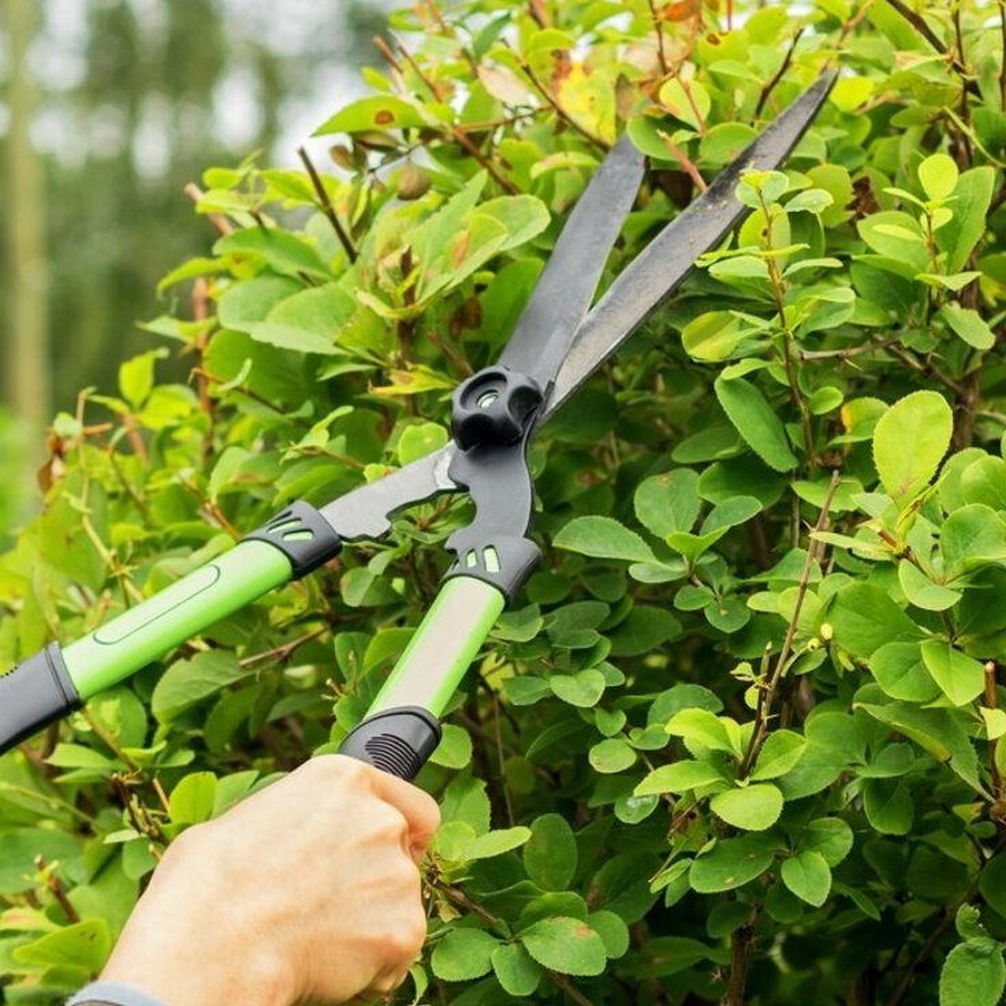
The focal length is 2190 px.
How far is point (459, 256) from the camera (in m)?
1.35
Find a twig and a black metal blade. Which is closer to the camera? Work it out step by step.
Twig: at (790, 637), depth ~ 116.9 cm
Black metal blade: at (678, 246), depth ~ 133.7 cm
Compare the depths: 116.9 < 133.7
Closer to the camera: twig
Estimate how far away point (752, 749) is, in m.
1.17
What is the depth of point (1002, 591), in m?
1.15
